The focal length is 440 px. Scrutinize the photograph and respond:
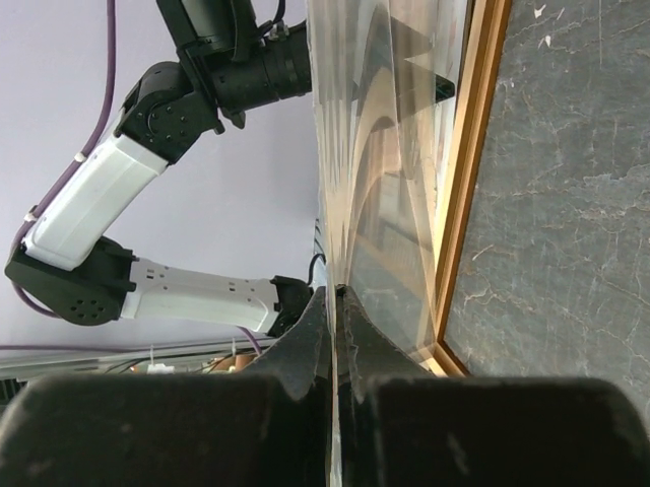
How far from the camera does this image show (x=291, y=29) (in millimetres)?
378

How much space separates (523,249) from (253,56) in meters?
0.275

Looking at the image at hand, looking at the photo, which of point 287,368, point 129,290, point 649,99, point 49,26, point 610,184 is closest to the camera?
point 287,368

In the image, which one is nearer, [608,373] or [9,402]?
[608,373]

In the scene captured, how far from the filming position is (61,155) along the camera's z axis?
79.1 centimetres

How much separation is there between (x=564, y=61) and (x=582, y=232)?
0.381 ft

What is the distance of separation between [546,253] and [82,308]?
0.482 m

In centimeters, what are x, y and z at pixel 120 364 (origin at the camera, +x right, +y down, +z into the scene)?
(-43.1, 25.6, 93.6)

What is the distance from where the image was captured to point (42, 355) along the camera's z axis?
35.50 inches

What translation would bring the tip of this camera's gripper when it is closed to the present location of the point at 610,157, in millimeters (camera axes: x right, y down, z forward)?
(168, -69, 107)

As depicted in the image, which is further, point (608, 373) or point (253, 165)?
point (253, 165)

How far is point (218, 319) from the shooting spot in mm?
593

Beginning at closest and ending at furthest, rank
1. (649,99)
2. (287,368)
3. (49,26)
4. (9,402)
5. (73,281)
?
(287,368) → (649,99) → (73,281) → (49,26) → (9,402)

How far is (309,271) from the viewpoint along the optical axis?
3.200 feet

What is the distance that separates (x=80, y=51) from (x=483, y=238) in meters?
0.723

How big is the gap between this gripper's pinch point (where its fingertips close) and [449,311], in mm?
319

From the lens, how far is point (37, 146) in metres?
0.777

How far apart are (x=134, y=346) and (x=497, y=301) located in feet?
2.755

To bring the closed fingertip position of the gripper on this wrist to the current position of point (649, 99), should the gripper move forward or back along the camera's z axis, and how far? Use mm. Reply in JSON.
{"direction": "forward", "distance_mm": 83}

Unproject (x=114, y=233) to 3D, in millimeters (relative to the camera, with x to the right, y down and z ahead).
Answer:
(-409, -19, 864)

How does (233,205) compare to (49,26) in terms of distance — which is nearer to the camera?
(49,26)

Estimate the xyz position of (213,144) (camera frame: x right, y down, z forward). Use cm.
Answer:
(-21.1, -18.9, 84.5)

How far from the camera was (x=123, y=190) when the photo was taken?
432mm

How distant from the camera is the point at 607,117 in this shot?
0.258 metres

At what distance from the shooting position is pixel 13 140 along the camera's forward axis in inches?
30.10

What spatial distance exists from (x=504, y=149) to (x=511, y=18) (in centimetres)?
10.0

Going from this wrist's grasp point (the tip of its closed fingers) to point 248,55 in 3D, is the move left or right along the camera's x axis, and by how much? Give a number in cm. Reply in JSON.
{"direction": "left", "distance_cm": 6.8}
